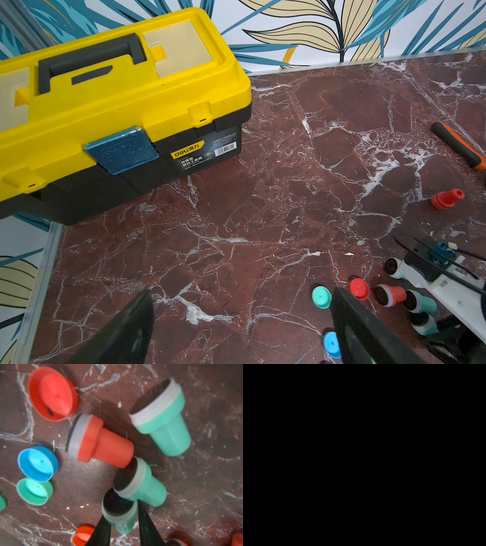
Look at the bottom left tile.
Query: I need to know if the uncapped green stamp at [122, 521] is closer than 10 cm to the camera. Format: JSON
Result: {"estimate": true}
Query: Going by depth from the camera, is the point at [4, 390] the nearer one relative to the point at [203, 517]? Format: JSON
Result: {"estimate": true}
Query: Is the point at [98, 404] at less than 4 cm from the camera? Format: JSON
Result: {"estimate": false}
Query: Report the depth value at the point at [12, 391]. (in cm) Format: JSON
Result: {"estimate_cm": 7.0}
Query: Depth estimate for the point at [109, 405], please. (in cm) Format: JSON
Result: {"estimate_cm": 6.7}
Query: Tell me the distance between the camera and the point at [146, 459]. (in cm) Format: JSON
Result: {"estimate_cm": 7.9}
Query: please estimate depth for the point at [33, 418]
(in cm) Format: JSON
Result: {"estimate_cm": 7.5}
